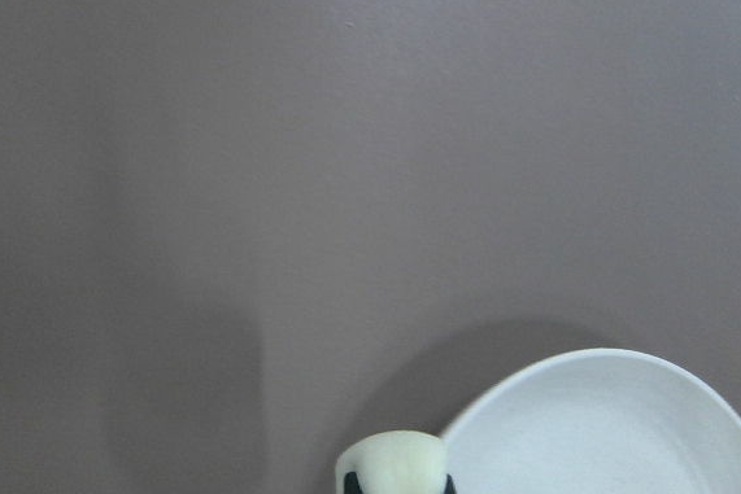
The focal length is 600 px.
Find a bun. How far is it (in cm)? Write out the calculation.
Location: (393, 460)
Endpoints: (336, 462), (447, 462)
Size in pixels = 447 - 336 = 111 px
Actual size ≈ 2.7 cm
Depth = focal length × actual size / size in pixels = 600 × 2.7 / 111 = 14.6 cm
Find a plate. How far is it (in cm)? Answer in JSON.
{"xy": [614, 429], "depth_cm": 25.9}
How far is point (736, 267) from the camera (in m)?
0.31
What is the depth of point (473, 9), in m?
0.28
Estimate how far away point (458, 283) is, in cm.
25.5
